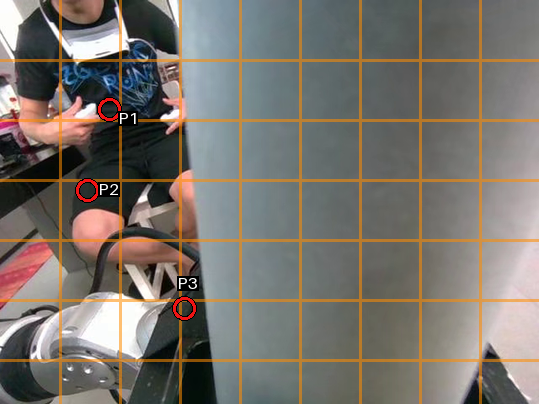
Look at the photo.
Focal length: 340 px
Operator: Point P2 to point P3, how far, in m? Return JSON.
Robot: {"value_m": 1.100}
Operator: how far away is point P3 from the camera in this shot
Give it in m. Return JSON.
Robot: {"value_m": 0.071}
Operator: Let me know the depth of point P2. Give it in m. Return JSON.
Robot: {"value_m": 1.034}
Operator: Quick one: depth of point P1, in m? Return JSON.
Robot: {"value_m": 1.075}
